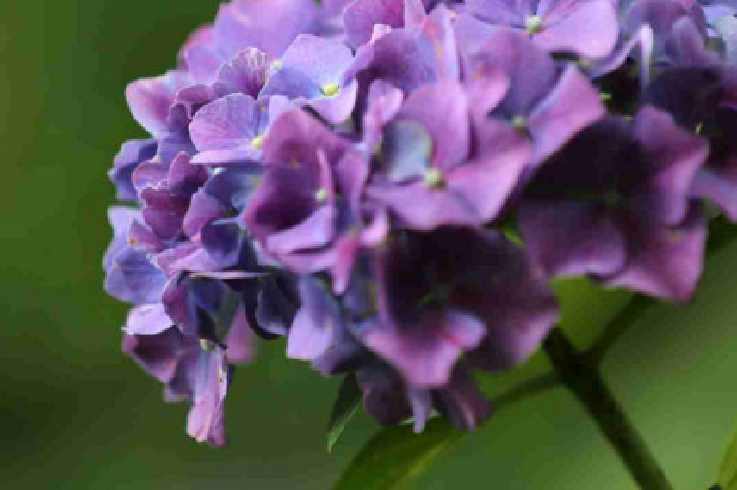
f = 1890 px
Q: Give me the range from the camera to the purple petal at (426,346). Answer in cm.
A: About 39 centimeters
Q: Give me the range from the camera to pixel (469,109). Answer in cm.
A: About 39 centimeters
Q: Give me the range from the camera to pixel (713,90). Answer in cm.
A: About 41 centimeters
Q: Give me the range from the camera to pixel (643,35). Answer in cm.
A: About 40 centimeters
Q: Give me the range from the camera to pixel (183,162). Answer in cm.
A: About 42 centimeters
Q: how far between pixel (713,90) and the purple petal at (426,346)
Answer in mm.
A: About 83 millimeters
